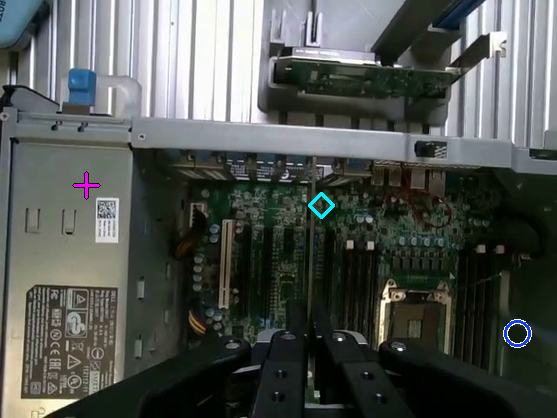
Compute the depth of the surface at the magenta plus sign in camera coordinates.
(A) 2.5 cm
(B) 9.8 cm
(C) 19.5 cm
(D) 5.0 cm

C

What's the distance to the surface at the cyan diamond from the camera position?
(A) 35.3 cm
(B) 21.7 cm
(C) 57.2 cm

A

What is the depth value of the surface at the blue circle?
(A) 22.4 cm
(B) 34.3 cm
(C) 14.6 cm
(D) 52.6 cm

B

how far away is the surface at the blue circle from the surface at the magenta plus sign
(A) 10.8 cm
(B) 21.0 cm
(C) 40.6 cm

C

